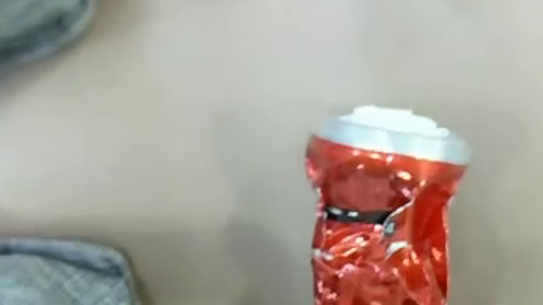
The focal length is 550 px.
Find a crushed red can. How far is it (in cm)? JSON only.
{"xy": [385, 169], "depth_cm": 15.0}
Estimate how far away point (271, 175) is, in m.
0.20
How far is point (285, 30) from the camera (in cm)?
18.7
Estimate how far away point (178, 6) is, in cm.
18.6
